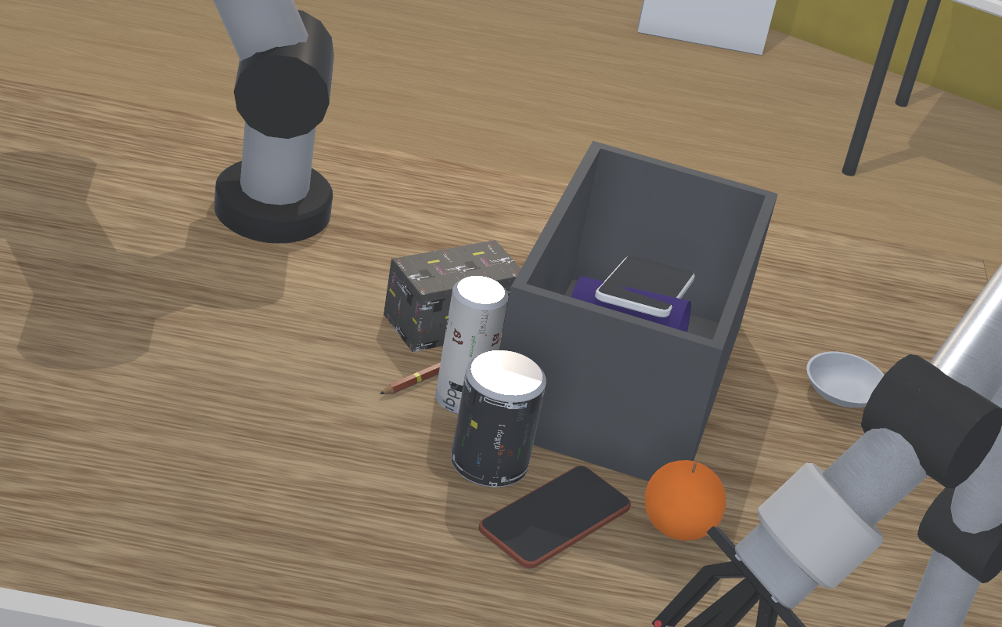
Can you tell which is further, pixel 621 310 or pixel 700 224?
pixel 700 224

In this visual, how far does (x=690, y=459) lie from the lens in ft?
5.528

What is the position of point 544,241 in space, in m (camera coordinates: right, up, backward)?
(0.041, 0.068, -1.710)

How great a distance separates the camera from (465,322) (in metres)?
1.686

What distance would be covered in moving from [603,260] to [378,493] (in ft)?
1.428

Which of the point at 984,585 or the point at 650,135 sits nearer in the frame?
the point at 984,585

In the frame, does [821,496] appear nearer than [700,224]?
Yes

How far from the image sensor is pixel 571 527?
163.2cm

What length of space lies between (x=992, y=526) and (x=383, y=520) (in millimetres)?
530

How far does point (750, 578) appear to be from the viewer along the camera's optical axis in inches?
43.48

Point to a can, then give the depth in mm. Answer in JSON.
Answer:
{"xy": [498, 418], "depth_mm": 1619}

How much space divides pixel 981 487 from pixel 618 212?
615 mm

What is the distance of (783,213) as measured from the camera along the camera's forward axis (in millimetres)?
3526

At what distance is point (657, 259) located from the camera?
1.923 meters

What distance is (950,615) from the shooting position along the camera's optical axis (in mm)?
1482

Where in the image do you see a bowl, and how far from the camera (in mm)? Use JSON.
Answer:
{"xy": [843, 378], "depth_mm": 1892}

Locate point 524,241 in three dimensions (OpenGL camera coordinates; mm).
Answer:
(26, 81, -2021)

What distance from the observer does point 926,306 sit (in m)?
2.036

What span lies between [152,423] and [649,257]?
56.8cm
